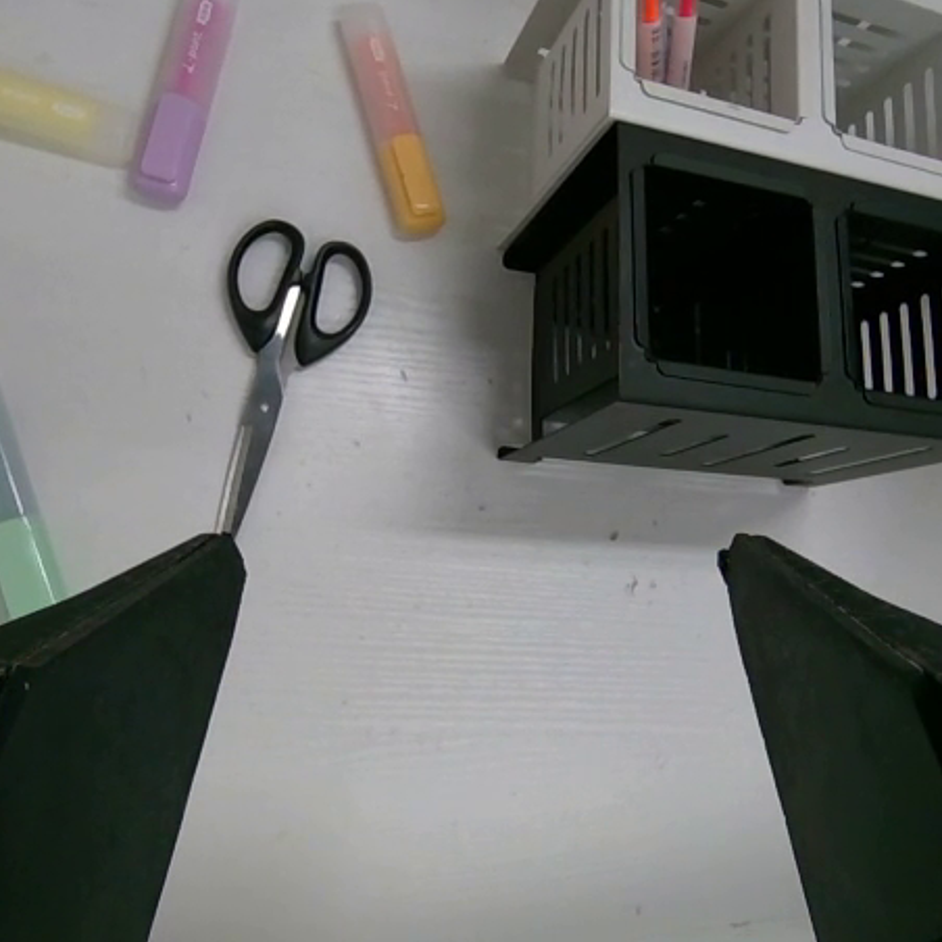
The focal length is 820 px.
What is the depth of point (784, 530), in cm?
44.7
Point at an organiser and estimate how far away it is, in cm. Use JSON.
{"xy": [755, 315], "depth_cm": 35.8}
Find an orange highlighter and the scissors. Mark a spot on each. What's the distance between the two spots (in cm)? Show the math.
Orange highlighter: pixel (372, 53), depth ≈ 39.3 cm
Scissors: pixel (284, 336), depth ≈ 36.6 cm
Difference across the image ≈ 14.6 cm
Depth difference = 39.3 - 36.6 = 2.7 cm
Distance = √(difference across the image² + depth difference²) = √(14.6² + 2.7²) = 14.8 cm
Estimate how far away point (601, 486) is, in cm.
41.3
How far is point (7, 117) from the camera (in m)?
0.336
